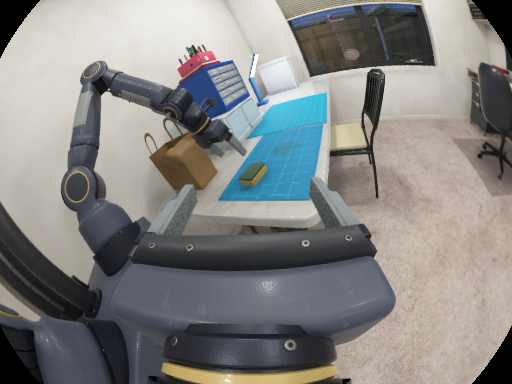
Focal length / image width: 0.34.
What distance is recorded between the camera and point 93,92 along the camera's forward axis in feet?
0.866

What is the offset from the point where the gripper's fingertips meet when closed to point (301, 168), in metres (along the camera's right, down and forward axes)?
(0.153, -0.075, 0.392)

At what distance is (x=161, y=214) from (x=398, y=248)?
122.9 cm

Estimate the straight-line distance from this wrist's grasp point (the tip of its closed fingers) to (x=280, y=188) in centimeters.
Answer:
37.0

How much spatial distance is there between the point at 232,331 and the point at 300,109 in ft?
3.905

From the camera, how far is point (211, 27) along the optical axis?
1.207m

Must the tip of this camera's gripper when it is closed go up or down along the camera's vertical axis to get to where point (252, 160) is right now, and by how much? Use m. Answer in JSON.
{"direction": "up", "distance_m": 0.134}

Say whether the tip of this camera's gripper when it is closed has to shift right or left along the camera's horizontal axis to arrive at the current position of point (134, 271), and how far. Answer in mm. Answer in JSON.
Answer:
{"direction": "left", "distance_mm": 47}

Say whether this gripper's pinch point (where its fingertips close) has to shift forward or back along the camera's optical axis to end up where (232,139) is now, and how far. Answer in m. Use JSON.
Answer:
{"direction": "forward", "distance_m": 0.288}

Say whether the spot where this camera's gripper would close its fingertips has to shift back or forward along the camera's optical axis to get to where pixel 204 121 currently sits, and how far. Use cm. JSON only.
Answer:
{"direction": "forward", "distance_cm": 24.7}

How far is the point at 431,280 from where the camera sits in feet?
1.749

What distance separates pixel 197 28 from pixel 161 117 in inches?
42.86

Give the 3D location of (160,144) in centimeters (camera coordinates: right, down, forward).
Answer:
(-57.5, -28.6, 91.5)

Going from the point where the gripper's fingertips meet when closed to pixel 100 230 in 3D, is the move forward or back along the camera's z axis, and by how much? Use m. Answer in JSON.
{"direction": "forward", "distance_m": 0.093}

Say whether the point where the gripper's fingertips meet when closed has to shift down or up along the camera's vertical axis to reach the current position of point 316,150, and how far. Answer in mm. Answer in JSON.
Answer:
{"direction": "up", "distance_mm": 150}

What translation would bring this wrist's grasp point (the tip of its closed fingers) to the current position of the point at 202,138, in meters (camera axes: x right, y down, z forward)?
(-0.139, -0.141, 0.272)

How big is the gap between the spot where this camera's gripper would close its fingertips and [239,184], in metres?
0.481

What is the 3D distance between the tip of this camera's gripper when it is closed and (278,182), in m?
0.396

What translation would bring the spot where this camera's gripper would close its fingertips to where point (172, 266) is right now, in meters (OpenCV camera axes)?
(-0.031, 0.033, -0.102)

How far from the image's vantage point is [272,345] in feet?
0.097
